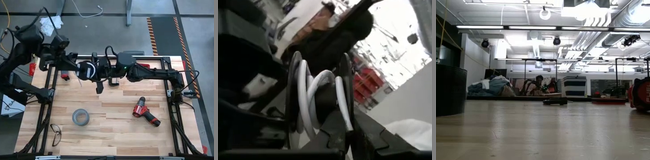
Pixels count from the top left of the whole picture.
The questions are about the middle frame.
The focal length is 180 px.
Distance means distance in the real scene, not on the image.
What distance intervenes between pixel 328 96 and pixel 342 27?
2.076ft

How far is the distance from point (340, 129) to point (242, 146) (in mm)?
113

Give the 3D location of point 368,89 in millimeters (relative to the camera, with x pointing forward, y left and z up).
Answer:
(4687, -1172, -272)

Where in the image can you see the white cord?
(303, 93)

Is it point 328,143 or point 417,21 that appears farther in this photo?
point 417,21

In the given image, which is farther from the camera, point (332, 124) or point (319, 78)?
point (319, 78)

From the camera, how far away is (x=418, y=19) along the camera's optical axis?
2.960 meters

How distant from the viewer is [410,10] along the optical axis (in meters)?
2.952

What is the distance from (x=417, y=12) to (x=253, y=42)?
330.5 cm

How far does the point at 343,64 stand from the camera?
0.390ft

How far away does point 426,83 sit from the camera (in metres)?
2.918

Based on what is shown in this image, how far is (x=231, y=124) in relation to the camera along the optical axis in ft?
0.469

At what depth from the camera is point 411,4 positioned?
2.782 m

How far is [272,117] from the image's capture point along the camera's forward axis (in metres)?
0.178

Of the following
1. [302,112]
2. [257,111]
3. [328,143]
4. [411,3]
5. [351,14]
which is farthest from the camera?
[411,3]

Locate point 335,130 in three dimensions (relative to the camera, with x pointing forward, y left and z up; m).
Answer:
(0.072, -0.004, -0.021)

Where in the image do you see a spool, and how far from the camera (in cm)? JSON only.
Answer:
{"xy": [316, 102], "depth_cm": 11.0}

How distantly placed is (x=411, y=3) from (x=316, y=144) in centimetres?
327.2

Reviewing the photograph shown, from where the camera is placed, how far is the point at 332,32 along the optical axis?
70.3 centimetres
